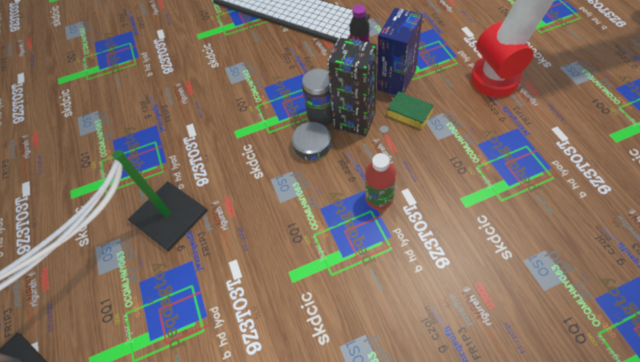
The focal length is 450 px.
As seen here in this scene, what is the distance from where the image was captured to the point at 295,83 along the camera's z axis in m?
1.10

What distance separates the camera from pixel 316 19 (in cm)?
119.2

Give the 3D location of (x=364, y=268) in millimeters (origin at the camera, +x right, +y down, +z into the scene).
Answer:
(83, 163, 834)

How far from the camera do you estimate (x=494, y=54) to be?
0.94 meters

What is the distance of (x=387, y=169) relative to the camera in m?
0.81

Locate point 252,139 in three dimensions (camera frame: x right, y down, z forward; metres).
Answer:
(-0.151, -0.094, 1.018)

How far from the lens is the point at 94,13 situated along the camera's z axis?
131.3 centimetres

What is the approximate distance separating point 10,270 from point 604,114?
3.807 feet

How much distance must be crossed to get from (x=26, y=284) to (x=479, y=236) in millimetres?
870

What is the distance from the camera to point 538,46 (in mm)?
1090

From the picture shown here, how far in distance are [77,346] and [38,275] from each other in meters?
0.18

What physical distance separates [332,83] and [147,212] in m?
0.46

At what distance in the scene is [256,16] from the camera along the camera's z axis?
1.23 meters

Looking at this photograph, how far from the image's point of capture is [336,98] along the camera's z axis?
919mm

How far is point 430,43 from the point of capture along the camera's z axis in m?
1.13

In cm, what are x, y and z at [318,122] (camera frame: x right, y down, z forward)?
(-0.2, -13.2, 100.3)
